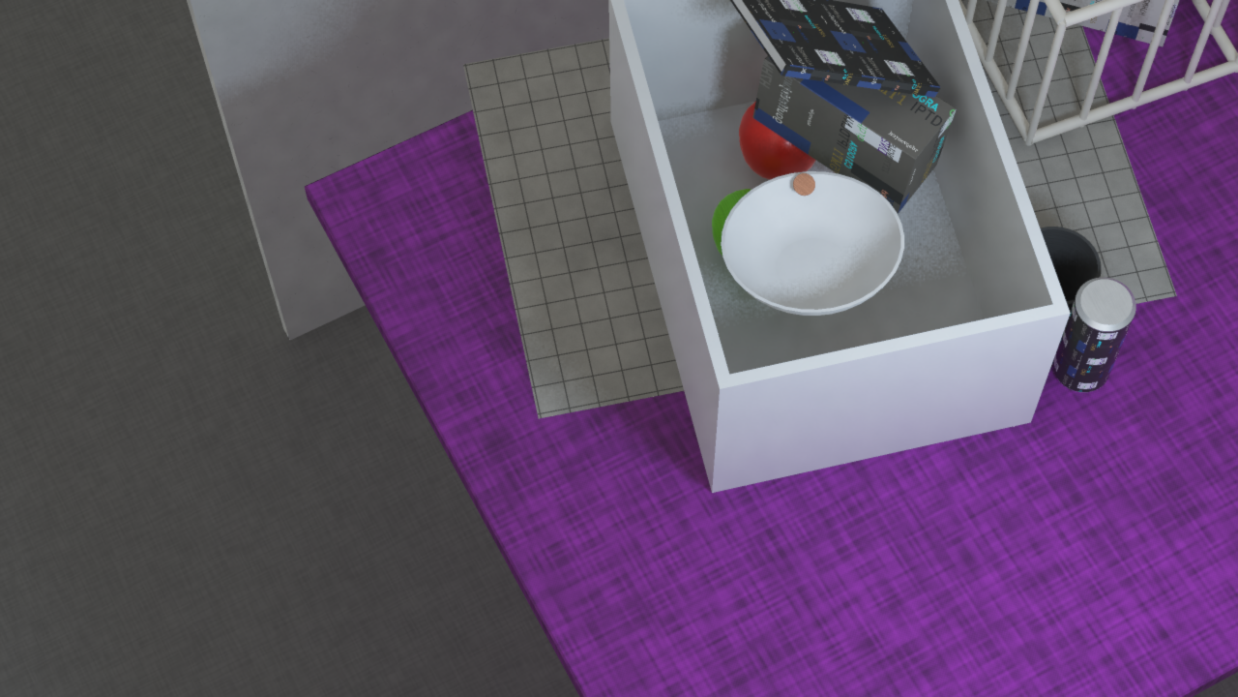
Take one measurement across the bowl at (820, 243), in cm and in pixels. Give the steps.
True span ≈ 15.9 cm
Edge pixels: (722, 243), (903, 243)
Span in pixels = 903 − 722 = 181 px
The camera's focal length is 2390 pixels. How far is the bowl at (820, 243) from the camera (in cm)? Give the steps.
Depth = focal length × true span ÷ span in pixels = 2390 × 15.9 ÷ 181 = 210.0 cm
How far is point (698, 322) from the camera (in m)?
1.998
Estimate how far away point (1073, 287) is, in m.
2.211
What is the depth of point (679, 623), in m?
2.100
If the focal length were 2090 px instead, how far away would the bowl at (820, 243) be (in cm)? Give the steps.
Depth = focal length × true span ÷ span in pixels = 2090 × 15.9 ÷ 181 = 183.6 cm
